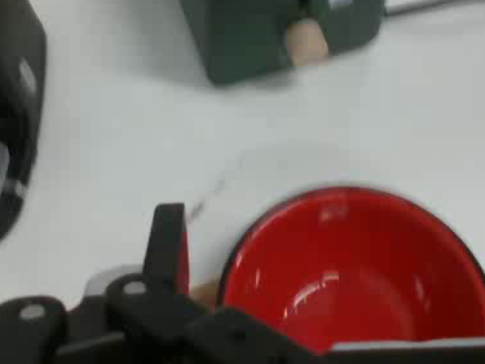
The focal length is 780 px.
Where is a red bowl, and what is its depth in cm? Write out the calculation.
Position in the image: (344, 264)
Edges: (223, 279), (472, 257)
Apparent size = √((472 - 223)² + (279 - 257)²) = 250 px
Real size ≈ 14.5 cm
Distance = focal length · real size / apparent size = 780 · 14.5 / 250 = 45.2 cm
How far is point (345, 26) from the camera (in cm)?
54.7
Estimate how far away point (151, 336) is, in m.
0.12
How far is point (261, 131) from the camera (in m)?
0.56
